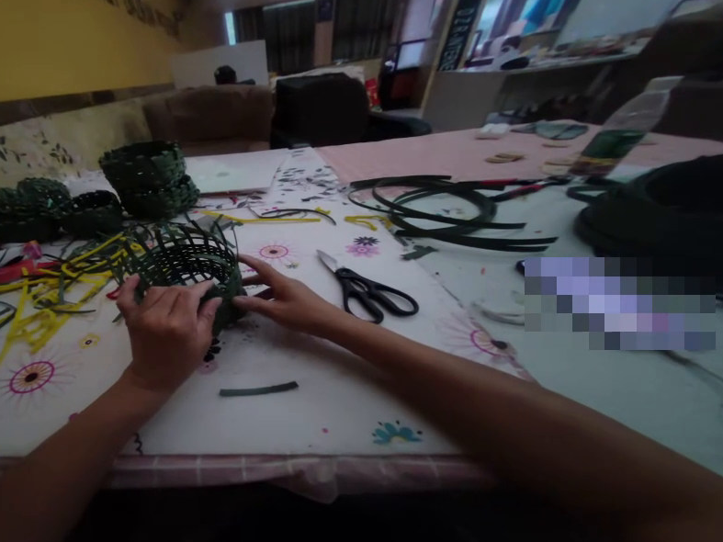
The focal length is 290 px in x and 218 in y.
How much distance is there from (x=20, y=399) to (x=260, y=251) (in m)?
0.431

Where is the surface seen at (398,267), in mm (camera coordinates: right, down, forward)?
(50, -8, 511)

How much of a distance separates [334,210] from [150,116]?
5.152ft

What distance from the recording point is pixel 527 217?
0.702 m

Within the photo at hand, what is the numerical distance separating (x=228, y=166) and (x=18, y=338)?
2.898 ft

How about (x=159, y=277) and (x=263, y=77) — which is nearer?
(x=159, y=277)

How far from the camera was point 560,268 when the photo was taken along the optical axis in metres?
0.528

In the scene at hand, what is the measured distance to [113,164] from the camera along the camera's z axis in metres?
0.432

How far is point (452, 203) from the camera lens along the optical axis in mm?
739

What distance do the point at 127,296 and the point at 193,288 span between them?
0.066 meters

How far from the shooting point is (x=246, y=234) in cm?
55.1

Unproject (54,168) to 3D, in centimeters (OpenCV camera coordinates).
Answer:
(-105.6, -50.3, 67.9)

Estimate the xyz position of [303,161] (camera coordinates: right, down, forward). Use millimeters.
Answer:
(-176, -485, 956)

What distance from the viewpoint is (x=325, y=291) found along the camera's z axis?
434mm

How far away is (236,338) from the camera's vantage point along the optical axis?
34.7 centimetres

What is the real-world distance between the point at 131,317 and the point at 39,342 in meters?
0.243

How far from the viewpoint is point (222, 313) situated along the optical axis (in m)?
0.309

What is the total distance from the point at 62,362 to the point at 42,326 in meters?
0.096

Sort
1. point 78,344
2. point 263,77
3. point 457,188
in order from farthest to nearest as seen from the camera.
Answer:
1. point 263,77
2. point 457,188
3. point 78,344

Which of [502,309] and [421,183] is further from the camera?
[421,183]

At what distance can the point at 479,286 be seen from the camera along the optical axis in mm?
505

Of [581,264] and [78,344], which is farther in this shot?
[581,264]

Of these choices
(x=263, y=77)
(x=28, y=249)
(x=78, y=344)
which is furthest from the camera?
(x=263, y=77)
